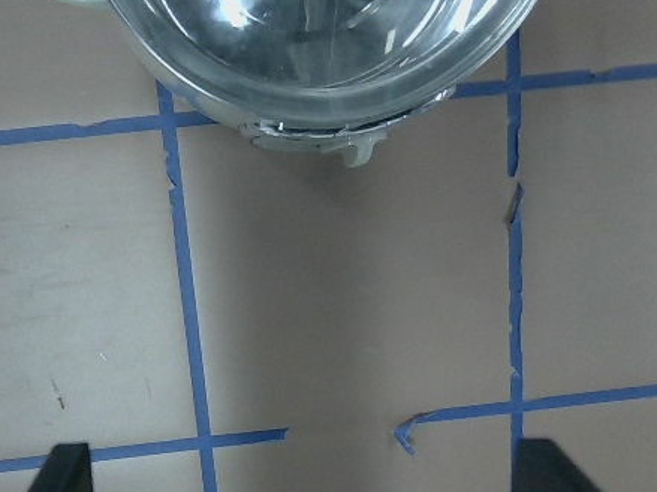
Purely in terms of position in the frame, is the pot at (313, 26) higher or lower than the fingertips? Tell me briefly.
The pot at (313, 26) is higher in the frame.
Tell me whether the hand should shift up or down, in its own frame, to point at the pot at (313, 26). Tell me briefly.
Move up.
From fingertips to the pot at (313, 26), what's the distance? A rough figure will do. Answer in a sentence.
From the end effector fingertips to the pot at (313, 26) it is 34 centimeters.
